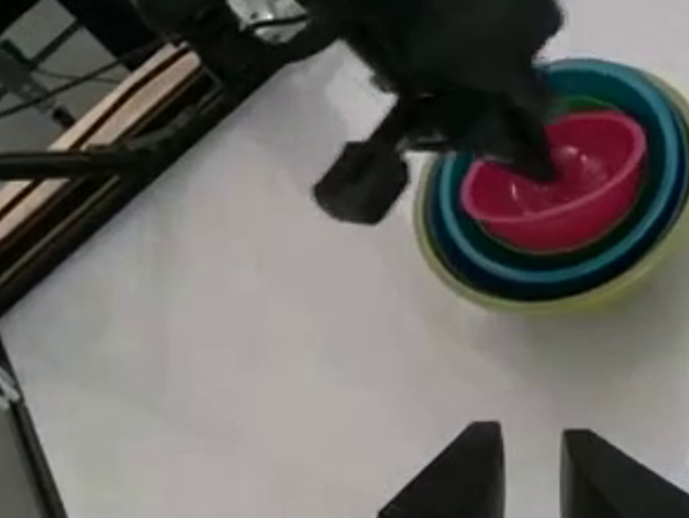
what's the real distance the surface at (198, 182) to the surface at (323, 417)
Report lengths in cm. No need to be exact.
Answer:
The distance of the surface at (198, 182) from the surface at (323, 417) is about 36 cm.
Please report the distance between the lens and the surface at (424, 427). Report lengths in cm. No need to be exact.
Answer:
The camera sees the surface at (424, 427) at a depth of 54 cm.
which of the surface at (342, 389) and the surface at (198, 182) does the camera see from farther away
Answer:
As for the surface at (342, 389) and the surface at (198, 182), the farther away is the surface at (198, 182).
